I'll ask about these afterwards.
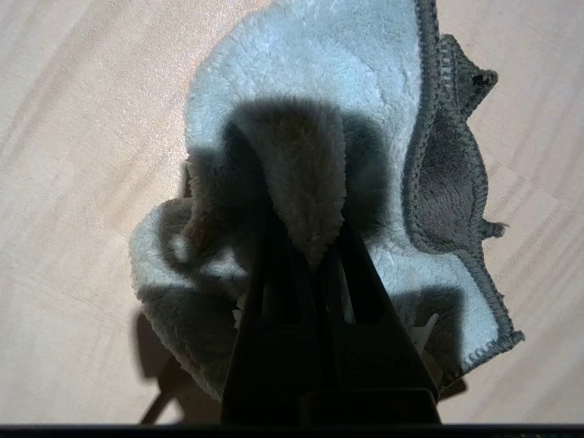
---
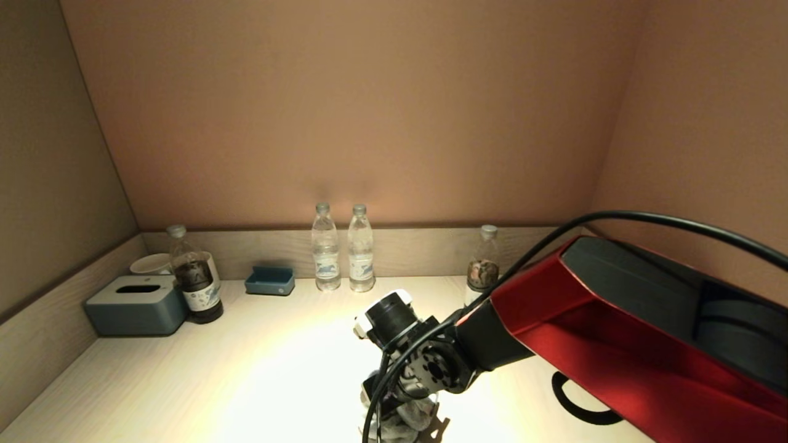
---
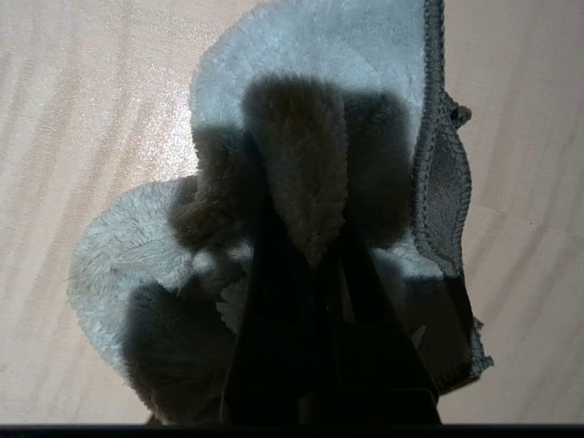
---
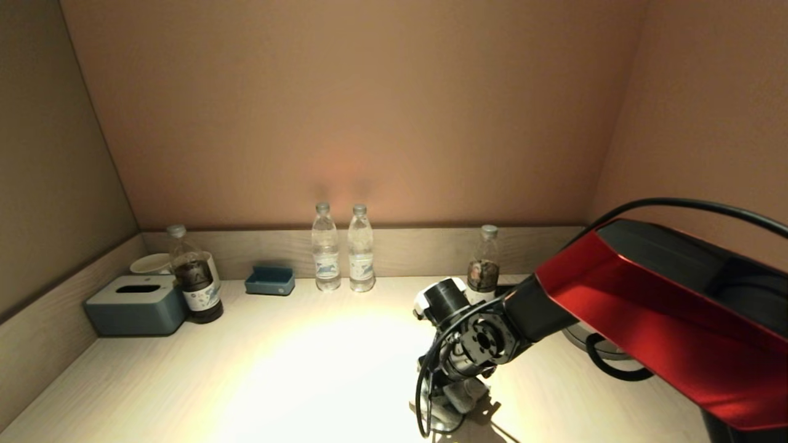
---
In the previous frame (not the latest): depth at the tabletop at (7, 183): 14.8 cm
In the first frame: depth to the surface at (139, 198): 15.2 cm
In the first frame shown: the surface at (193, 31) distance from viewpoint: 14.1 cm
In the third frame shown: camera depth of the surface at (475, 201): 16.8 cm
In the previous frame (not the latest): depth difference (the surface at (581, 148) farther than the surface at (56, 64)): 2.5 cm
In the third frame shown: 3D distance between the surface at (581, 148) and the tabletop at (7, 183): 23.3 cm
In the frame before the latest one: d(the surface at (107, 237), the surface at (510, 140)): 16.2 cm
